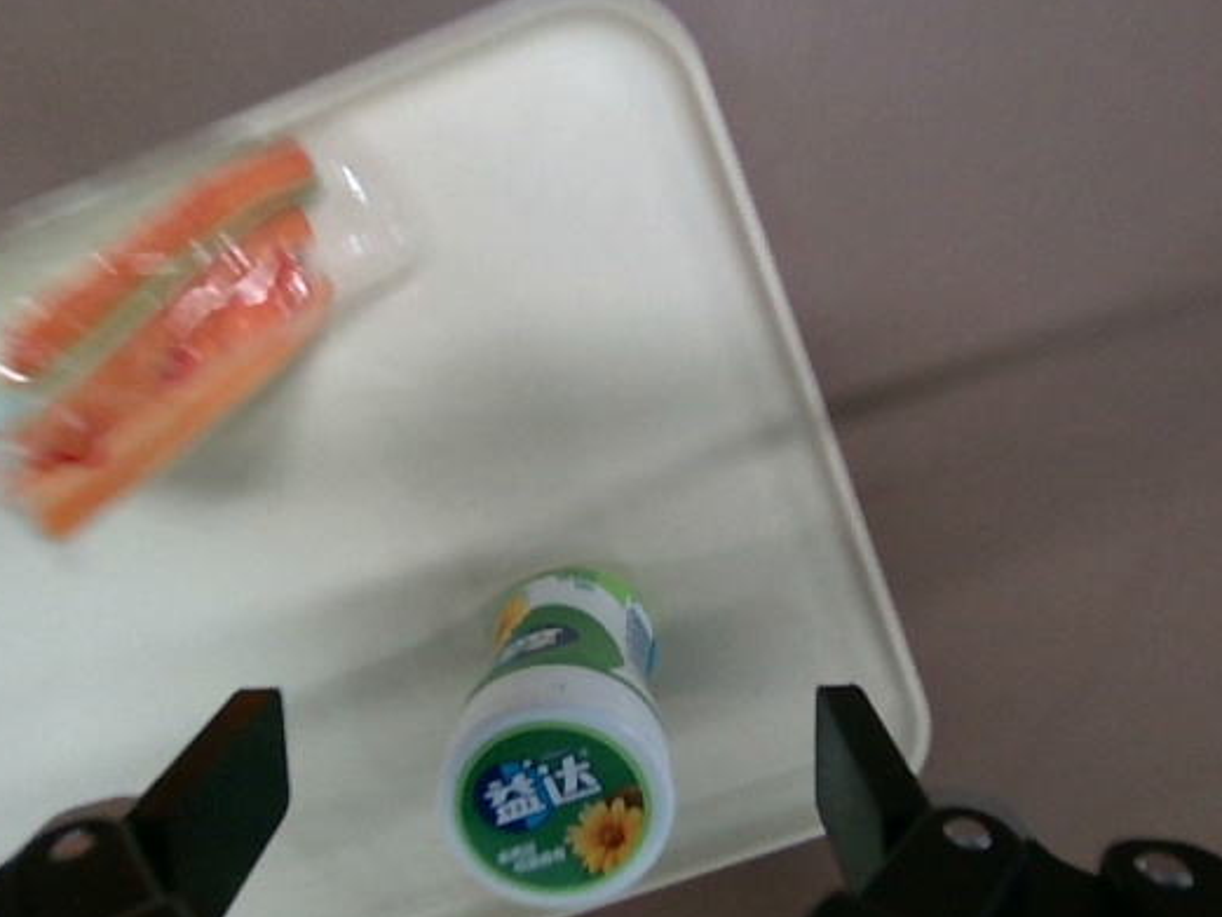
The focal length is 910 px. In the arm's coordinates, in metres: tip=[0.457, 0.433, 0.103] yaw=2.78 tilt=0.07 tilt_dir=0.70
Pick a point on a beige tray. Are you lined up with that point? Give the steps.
Beige tray: at (557, 362)
Where the gripper would land: (598, 492)
Gap right in the picture ≈ -0.010 m
Gap up in the picture ≈ 0.039 m
Picture right, in the arm's axes = (cos(yaw), sin(yaw)) = (cos(2.78), sin(2.78)) = (-0.935, 0.354)
Picture up, in the arm's axes = (-sin(yaw), cos(yaw)) = (-0.354, -0.935)
Move = gap right · picture right + gap up · picture up = -0.010 · (-0.935, 0.354) + 0.039 · (-0.354, -0.935) = (-0.004, -0.040) m
Goal = tip + move = (0.457, 0.433) + (-0.004, -0.040) = (0.453, 0.393) m
Length of the move = √((-0.004)² + (-0.040)²) = 0.040 m
Lined up (within 0.02 m)? 0.040 ≥ 0.02, so no
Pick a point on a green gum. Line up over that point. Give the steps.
Green gum: at (557, 763)
Where the gripper would land: (598, 492)
Gap right in the picture ≈ -0.003 m
Gap up in the picture ≈ -0.024 m
Picture right, in the arm's axes = (cos(yaw), sin(yaw)) = (cos(2.78), sin(2.78)) = (-0.935, 0.354)
Picture up, in the arm's axes = (-sin(yaw), cos(yaw)) = (-0.354, -0.935)
Move = gap right · picture right + gap up · picture up = -0.003 · (-0.935, 0.354) + (-0.024) · (-0.354, -0.935) = (0.011, 0.021) m
Goal = tip + move = (0.457, 0.433) + (0.011, 0.021) = (0.468, 0.454) m
Length of the move = √(0.011² + 0.021²) = 0.024 m
Lined up before the move (within 0.02 m)? 0.024 ≥ 0.02, so no
